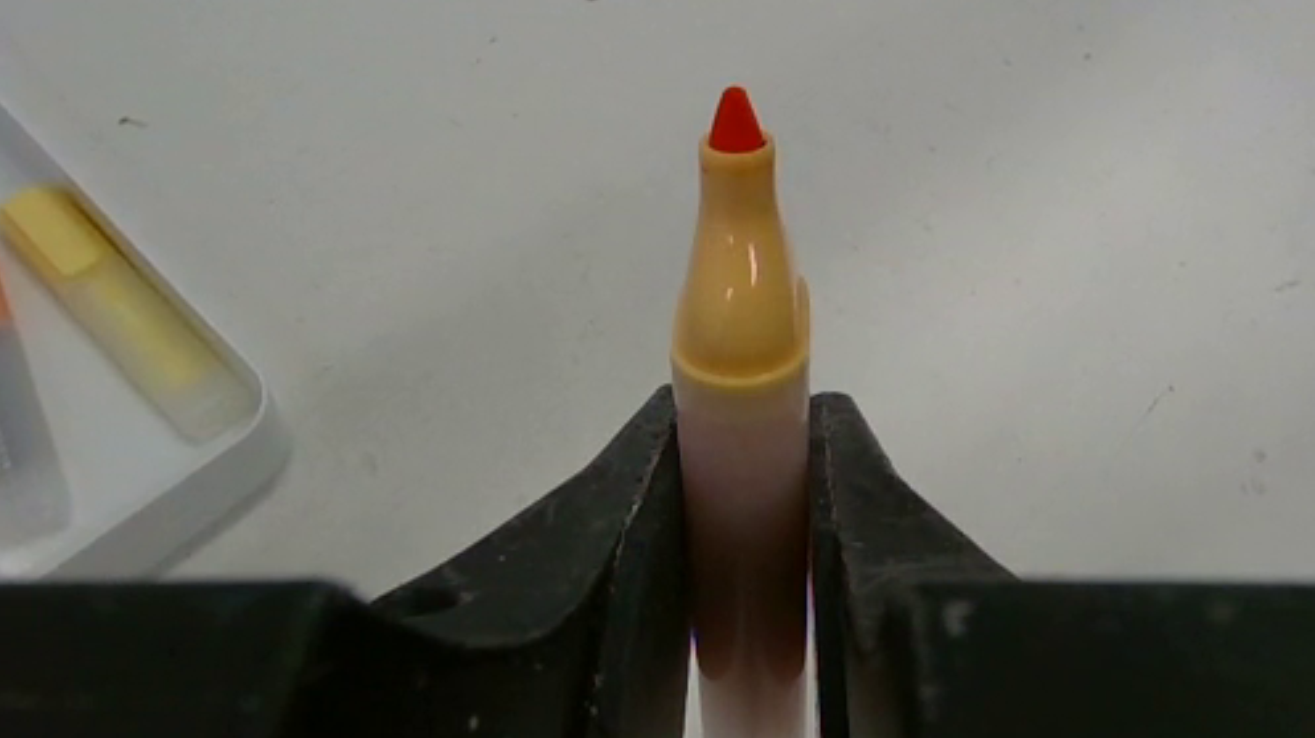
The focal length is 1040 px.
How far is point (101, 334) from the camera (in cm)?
35.4
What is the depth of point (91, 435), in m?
0.34
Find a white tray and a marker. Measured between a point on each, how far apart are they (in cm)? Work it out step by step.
White tray: at (189, 485), depth ≈ 31.3 cm
Marker: at (742, 321), depth ≈ 10.1 cm
Gap in the image plane ≈ 18.7 cm
Depth gap = 31.3 − 10.1 = 21.2 cm
Straight-line distance = √(gap in the image plane² + depth gap²) = √(18.7² + 21.2²) = 28.3 cm
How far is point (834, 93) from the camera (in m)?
0.51
